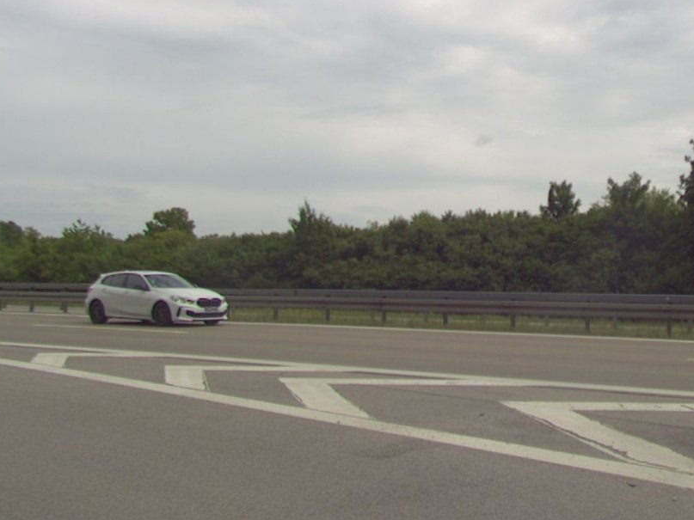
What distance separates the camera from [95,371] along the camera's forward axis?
13.1 metres

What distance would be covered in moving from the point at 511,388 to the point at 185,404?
3730 mm

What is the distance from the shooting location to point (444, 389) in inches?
401

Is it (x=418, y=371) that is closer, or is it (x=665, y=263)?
(x=418, y=371)

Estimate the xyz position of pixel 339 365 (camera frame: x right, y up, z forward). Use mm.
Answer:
(-82, -1546, 13047)

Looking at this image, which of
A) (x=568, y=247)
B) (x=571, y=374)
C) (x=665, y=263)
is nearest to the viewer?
(x=571, y=374)

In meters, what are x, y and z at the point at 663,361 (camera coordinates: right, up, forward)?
(4.98, -1.57, 12.94)

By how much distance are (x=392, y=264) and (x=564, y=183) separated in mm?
10472

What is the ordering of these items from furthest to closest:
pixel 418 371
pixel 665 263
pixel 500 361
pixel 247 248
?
pixel 247 248
pixel 665 263
pixel 500 361
pixel 418 371

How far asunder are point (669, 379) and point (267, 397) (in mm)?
5086

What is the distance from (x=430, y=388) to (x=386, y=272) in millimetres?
37095

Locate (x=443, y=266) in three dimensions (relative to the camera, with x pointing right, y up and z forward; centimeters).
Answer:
(531, -37, 4639)

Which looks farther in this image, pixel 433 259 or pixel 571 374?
pixel 433 259

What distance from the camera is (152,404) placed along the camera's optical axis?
994 cm

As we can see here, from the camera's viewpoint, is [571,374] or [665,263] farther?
[665,263]

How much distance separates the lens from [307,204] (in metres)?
52.2

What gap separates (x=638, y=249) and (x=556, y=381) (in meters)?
32.9

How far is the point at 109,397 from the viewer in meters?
10.5

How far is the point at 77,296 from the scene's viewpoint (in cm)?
2544

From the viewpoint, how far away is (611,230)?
40745 mm

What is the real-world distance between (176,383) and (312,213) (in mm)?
40676

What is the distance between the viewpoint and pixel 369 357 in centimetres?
1441

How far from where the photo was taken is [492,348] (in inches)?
627
